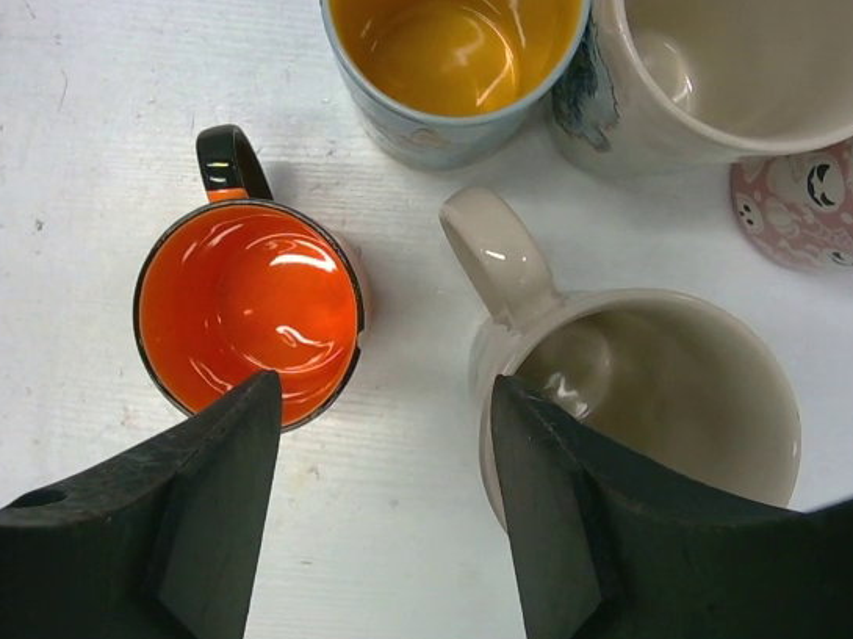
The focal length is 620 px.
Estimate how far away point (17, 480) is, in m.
0.324
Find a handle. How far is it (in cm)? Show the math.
Location: (232, 171)
Edge pixels: (218, 125), (240, 197)
Apparent size = sqrt((240 - 218)**2 + (197 - 125)**2) = 75 px
Physical size ~ 3.0 cm
Distance = focal length * physical size / apparent size = 620 * 3.0 / 75 = 24.8 cm
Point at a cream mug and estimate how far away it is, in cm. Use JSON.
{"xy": [659, 370], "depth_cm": 25.1}
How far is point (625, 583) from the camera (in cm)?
6.6
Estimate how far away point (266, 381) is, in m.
0.136
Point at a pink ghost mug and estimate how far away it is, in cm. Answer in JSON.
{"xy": [824, 209], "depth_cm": 23.3}
